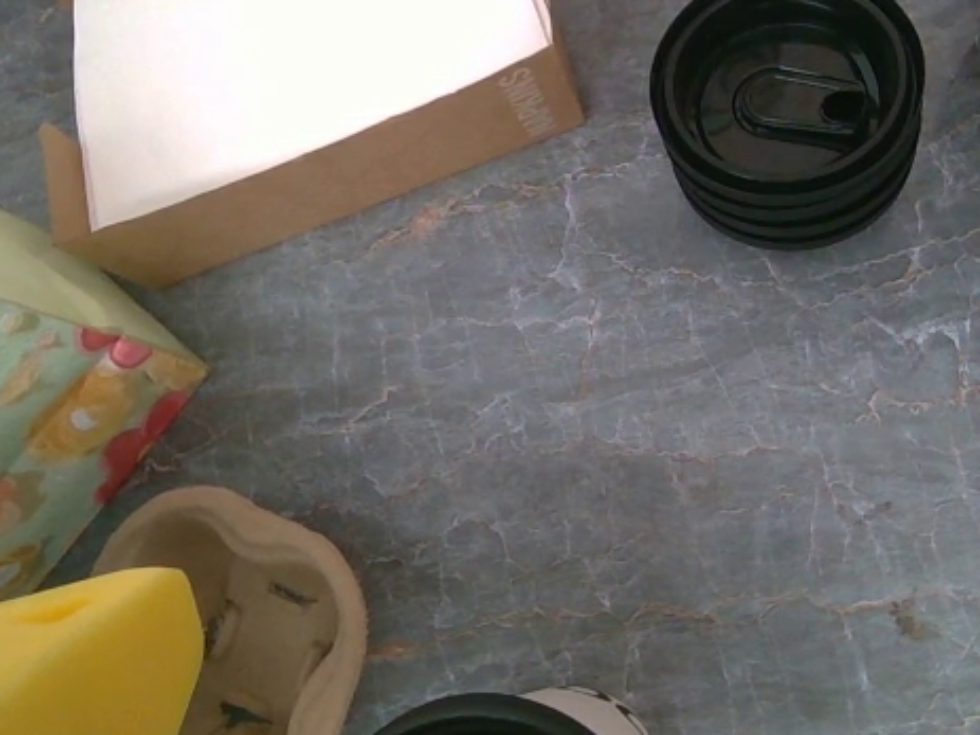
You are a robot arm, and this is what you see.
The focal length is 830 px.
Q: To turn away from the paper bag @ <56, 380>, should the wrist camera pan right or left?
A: right
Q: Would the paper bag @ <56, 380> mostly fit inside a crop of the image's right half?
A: no
